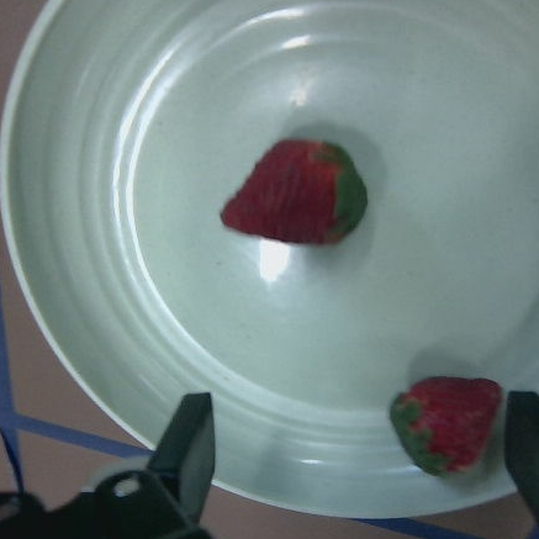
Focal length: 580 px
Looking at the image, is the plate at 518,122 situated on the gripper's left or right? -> right
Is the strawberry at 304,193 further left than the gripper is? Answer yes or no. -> yes
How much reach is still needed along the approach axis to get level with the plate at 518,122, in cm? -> 0.9 centimetres
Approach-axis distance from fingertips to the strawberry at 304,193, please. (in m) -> 0.008 metres
